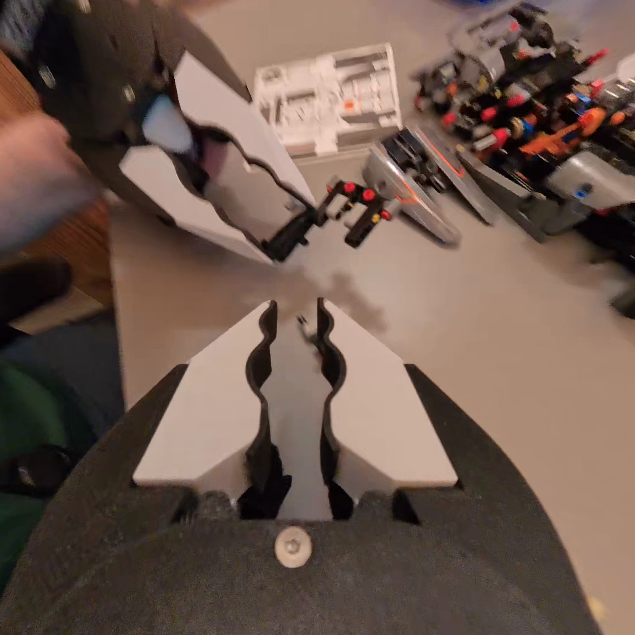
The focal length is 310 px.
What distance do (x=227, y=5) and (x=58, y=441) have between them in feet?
1.940

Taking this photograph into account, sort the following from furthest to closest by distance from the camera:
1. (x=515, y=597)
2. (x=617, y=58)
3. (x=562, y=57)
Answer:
(x=617, y=58) > (x=562, y=57) > (x=515, y=597)

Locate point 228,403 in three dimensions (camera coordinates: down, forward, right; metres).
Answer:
(0.022, 0.078, -0.023)

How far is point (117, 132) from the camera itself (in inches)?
6.78

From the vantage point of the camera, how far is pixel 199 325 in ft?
0.779

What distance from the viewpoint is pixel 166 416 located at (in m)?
0.073

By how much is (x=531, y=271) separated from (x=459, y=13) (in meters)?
0.331

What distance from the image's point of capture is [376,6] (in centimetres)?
39.7

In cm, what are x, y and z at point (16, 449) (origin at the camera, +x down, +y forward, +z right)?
(8.5, 18.2, -19.5)

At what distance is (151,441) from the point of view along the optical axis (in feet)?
0.218

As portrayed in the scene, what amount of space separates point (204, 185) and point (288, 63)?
0.837ft

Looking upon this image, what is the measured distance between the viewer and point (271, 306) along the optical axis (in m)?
0.122

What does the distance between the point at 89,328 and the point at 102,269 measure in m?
0.383

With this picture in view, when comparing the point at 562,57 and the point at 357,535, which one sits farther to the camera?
the point at 562,57

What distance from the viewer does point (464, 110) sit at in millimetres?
268

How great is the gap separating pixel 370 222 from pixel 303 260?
8.7cm

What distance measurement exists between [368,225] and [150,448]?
0.150 meters

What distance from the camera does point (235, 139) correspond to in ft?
0.592

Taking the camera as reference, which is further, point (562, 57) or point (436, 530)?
point (562, 57)

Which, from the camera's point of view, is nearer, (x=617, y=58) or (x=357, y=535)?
(x=357, y=535)

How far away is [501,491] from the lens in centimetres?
6.2

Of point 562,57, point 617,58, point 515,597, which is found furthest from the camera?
point 617,58

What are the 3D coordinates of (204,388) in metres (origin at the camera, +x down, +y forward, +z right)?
(0.019, 0.082, -0.031)
